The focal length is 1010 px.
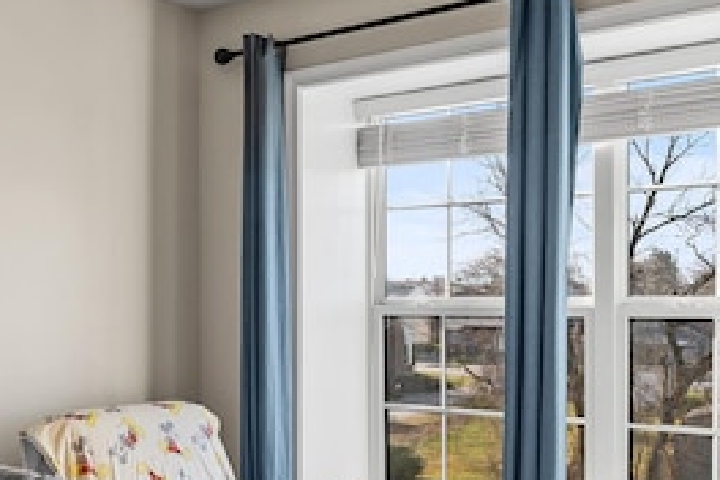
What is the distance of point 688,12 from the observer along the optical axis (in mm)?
2633

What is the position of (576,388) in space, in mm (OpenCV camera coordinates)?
(664, 462, 3137)

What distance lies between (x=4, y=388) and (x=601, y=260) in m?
1.86

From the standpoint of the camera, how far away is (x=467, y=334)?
3.41 m

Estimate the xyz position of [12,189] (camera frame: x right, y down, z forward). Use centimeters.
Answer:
(-107, -15, 302)

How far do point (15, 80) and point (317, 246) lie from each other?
44.0 inches

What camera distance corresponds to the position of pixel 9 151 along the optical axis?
3022 millimetres

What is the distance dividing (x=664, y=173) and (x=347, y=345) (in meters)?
1.20

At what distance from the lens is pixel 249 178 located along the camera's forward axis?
337 centimetres

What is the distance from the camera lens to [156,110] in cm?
352

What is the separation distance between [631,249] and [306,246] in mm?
1039

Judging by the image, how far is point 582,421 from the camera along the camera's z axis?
311 centimetres

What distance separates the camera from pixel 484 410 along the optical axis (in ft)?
11.0

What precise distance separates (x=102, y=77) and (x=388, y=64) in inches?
37.6

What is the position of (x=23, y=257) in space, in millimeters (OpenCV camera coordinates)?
(-1042, 55, 3046)

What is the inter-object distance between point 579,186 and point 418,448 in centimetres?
106

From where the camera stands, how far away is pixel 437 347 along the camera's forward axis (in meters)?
3.47

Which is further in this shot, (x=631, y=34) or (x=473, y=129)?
(x=473, y=129)

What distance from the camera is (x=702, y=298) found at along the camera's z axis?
2.96 metres
